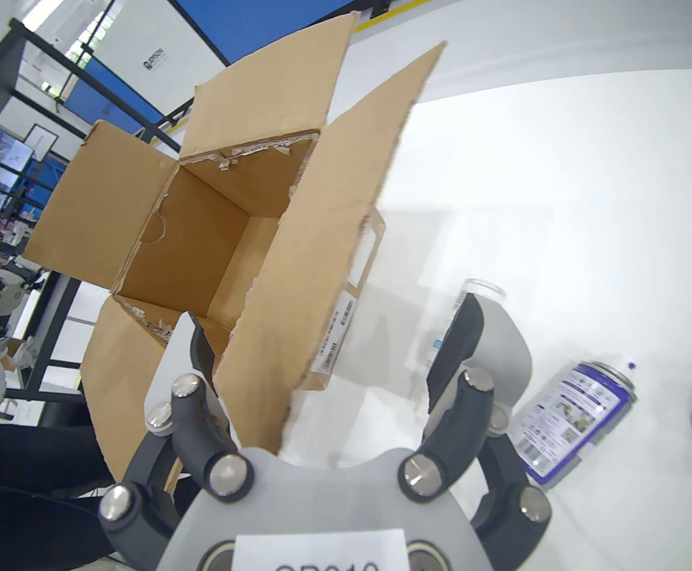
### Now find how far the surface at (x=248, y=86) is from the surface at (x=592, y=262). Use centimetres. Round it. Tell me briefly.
Roughly 42 centimetres in a straight line.

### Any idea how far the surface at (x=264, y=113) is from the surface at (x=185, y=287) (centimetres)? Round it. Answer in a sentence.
They're about 31 centimetres apart.

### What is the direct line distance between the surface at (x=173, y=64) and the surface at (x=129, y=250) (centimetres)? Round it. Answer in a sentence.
My estimate is 332 centimetres.

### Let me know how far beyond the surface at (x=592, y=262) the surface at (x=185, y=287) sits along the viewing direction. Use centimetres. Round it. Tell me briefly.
Close to 22 centimetres.

